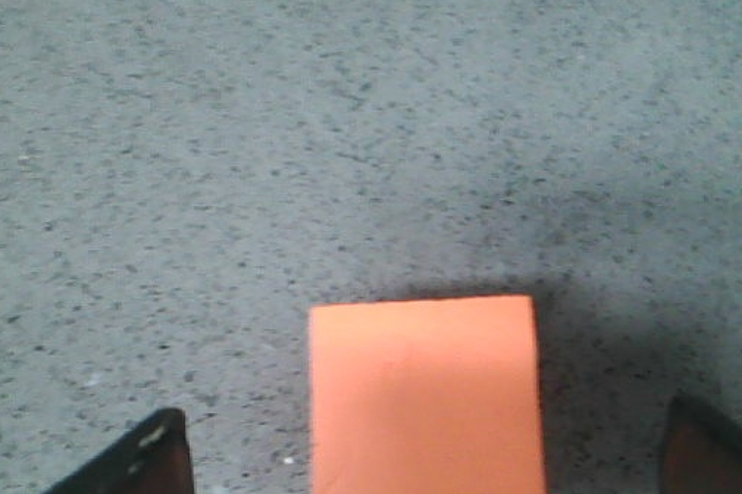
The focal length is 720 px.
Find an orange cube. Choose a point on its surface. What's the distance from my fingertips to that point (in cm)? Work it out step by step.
Where the fingertips would meet: at (442, 458), depth ≈ 11.7 cm
Orange cube: at (426, 444), depth ≈ 18.3 cm
Ahead = object depth - fingertip depth = 18.3 - 11.7 = 6.6 cm
Right of the fingertips ≈ -0.2 cm
Down from the fingertips ≈ 1.5 cm
Total distance = √(ahead² + right² + down²) = √(6.6² + (-0.2)² + 1.5²) = 6.8 cm
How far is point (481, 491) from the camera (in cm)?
18.1
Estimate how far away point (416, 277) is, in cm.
25.7
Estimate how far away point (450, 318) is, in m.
0.192
